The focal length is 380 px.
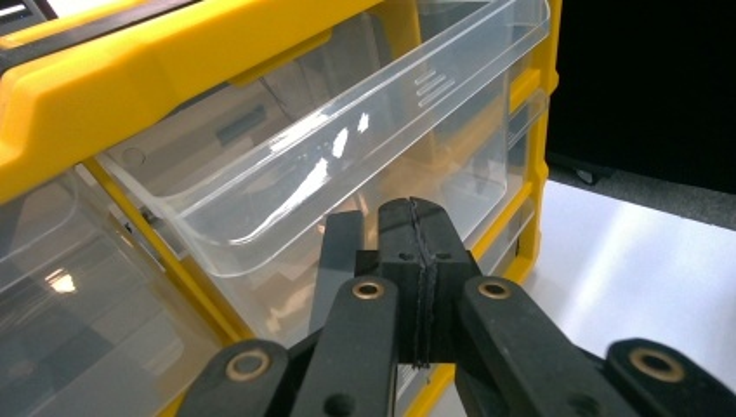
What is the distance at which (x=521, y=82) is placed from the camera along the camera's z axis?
0.242 metres

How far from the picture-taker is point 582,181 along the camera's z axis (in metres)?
1.319

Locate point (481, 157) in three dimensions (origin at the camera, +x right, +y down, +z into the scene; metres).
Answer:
(0.066, -0.030, 0.221)

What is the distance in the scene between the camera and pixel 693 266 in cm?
34.9

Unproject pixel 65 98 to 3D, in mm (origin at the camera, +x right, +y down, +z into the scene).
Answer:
(-57, -21, 70)

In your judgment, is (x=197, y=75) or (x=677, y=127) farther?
(x=677, y=127)

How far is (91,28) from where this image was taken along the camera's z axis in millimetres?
98

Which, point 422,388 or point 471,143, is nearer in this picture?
point 471,143

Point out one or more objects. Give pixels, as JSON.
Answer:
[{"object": "clear drawer", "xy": [348, 138]}]

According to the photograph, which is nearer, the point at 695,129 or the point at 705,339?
the point at 705,339

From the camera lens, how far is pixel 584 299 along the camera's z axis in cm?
34.9

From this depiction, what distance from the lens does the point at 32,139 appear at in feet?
0.225

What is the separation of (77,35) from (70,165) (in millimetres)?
41

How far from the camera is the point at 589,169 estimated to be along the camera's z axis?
1253 millimetres

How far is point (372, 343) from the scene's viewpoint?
0.060m

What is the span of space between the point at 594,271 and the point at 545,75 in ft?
0.711

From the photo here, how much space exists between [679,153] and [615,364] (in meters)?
1.299

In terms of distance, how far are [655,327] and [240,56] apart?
0.380 meters
